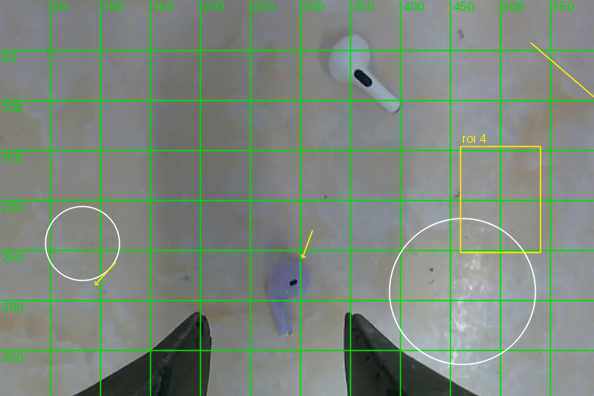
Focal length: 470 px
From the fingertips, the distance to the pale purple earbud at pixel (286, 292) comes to 5.0 cm.
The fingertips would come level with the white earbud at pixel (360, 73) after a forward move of 8.1 cm.
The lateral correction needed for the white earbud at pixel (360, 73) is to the right.
